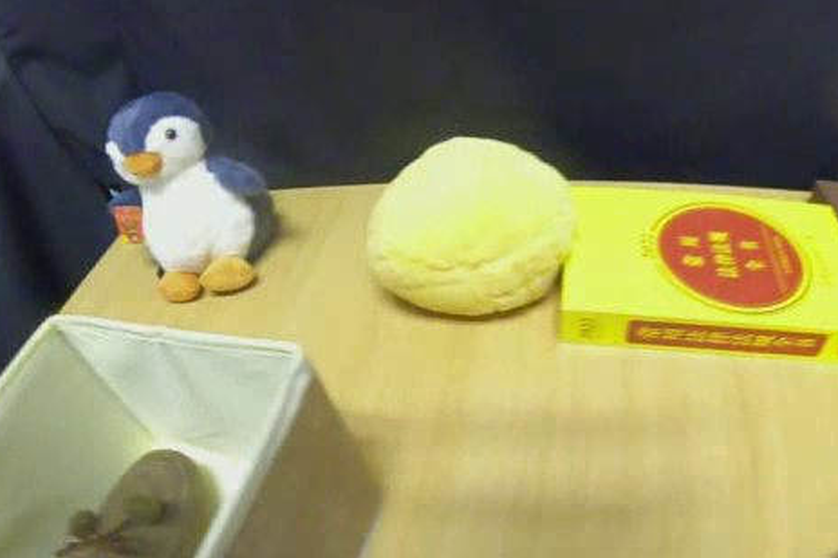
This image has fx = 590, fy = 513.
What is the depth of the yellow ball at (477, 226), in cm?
42.9
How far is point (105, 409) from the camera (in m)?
0.362
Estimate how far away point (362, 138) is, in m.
0.691
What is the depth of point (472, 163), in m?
0.414
